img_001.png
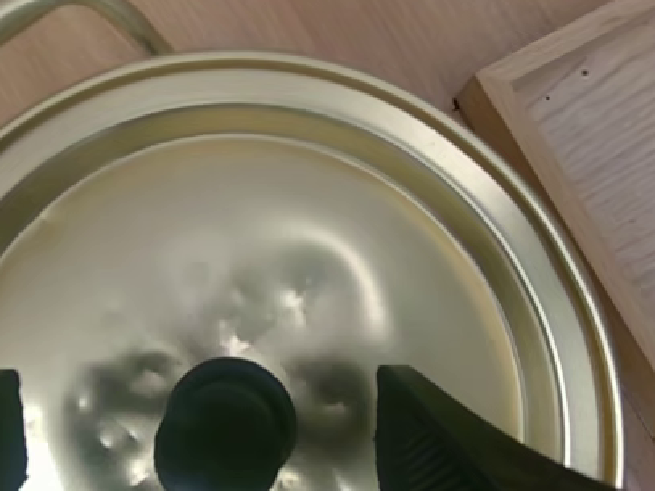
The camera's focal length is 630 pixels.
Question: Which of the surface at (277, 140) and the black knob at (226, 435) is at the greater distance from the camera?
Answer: the surface at (277, 140)

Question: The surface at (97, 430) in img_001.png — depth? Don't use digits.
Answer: fourteen centimetres

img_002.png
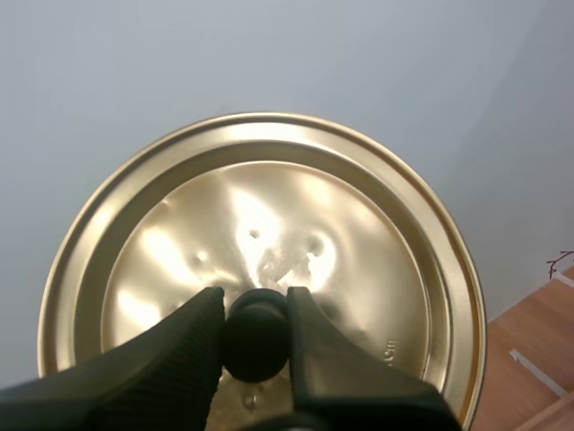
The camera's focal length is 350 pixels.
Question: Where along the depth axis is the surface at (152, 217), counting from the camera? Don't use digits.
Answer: sixteen centimetres

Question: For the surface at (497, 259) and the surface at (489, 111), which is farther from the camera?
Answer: the surface at (497, 259)

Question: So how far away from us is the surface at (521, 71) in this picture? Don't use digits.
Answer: forty-two centimetres

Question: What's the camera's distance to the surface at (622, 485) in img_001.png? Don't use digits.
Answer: fifteen centimetres

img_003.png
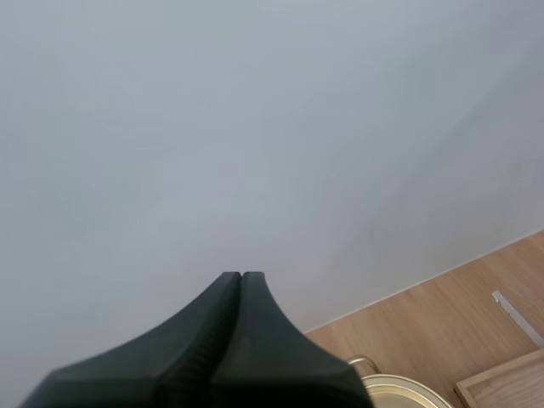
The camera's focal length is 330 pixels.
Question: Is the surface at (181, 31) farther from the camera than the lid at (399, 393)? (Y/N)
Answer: N

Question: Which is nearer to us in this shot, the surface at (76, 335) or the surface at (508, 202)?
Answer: the surface at (76, 335)

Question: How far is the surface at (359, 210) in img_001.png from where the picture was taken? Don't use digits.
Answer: fifteen centimetres

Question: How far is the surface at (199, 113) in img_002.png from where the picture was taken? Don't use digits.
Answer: thirty-one centimetres

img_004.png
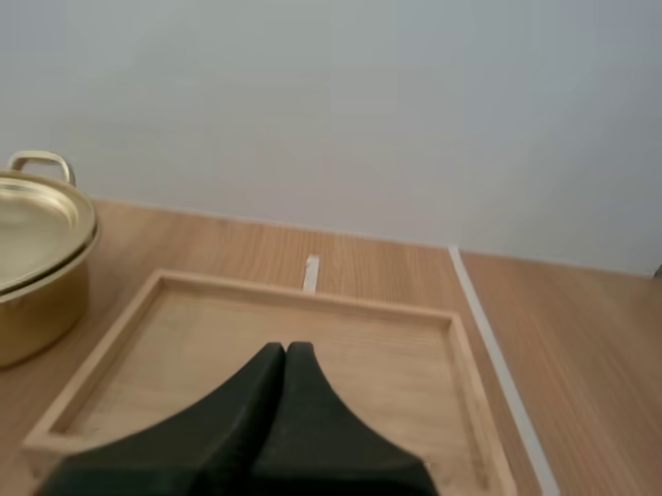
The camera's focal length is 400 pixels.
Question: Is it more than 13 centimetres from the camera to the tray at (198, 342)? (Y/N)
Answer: Y

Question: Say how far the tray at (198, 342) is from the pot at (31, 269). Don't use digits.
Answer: eleven centimetres

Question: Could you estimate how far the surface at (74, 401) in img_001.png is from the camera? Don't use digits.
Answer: fourteen centimetres

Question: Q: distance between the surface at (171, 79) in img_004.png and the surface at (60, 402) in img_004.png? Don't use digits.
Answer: thirty-one centimetres

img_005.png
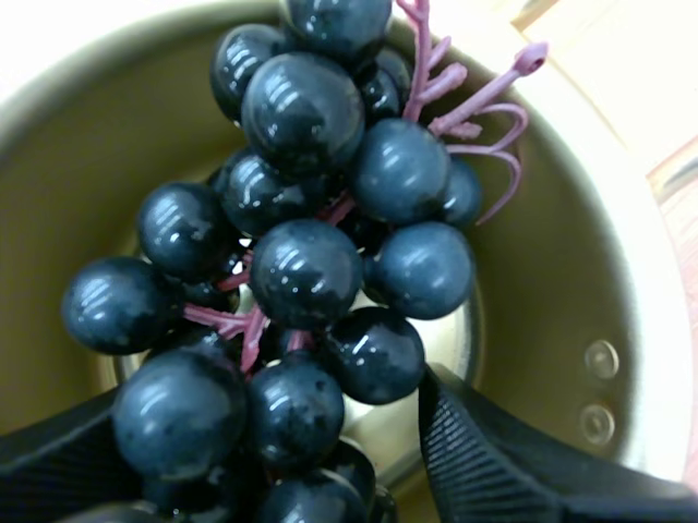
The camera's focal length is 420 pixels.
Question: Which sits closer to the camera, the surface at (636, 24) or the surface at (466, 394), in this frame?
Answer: the surface at (466, 394)

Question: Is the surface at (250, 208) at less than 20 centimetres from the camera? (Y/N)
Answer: Y

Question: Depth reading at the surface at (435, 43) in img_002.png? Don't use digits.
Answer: thirty-seven centimetres

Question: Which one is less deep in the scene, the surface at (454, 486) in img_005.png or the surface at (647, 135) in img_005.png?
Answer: the surface at (454, 486) in img_005.png

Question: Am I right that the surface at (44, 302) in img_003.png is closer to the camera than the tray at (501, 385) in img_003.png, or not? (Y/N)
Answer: Y

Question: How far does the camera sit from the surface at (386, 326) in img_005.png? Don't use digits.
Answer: nine centimetres

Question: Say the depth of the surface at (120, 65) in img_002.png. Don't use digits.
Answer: twenty-eight centimetres

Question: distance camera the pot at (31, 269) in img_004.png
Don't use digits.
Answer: twenty-four centimetres

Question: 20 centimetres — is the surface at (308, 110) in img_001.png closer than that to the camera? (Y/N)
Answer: Y

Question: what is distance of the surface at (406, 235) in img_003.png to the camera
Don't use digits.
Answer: forty-four centimetres

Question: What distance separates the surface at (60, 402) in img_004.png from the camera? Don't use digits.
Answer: twenty-two centimetres

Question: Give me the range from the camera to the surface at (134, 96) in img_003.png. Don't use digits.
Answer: twenty-three centimetres

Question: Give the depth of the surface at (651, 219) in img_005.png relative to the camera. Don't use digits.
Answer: nine centimetres

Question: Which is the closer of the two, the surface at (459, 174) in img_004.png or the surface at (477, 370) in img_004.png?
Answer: the surface at (477, 370) in img_004.png

